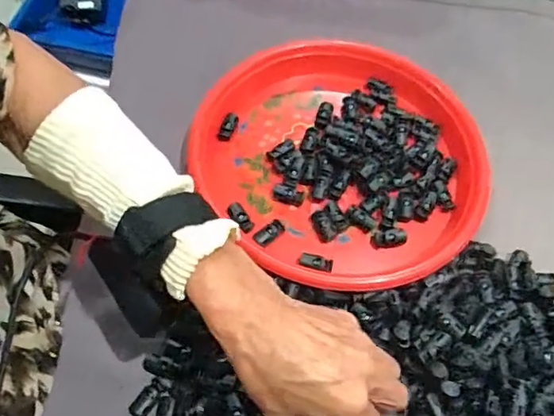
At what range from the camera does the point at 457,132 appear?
505 mm

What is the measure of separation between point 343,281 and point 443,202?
0.130 m

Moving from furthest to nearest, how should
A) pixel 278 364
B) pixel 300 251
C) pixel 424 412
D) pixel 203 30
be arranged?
pixel 203 30 > pixel 300 251 > pixel 424 412 > pixel 278 364

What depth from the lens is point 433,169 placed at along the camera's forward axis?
479mm

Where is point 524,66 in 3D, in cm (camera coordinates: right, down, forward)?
(28.2, -16.2, 61.1)

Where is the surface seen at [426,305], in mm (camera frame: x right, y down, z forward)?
(110, 72, 393)

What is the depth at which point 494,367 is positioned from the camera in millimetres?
365

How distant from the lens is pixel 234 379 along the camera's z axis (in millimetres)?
370

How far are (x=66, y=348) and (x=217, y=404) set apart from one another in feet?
0.388

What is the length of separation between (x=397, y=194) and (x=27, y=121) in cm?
29.6

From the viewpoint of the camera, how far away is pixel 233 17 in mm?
601

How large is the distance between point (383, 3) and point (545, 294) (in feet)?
1.205

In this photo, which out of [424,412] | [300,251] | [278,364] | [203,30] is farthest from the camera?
[203,30]

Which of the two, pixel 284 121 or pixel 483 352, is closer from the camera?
pixel 483 352

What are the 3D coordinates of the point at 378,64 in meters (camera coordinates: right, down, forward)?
(0.101, -0.142, 0.531)

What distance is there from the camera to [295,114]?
20.29 inches

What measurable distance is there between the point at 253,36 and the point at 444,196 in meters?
0.284

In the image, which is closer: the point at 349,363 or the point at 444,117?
the point at 349,363

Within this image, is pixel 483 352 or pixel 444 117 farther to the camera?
pixel 444 117

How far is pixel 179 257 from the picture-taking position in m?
0.300

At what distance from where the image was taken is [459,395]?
0.359m

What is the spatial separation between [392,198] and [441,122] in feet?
0.352

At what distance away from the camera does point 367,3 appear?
24.00 inches
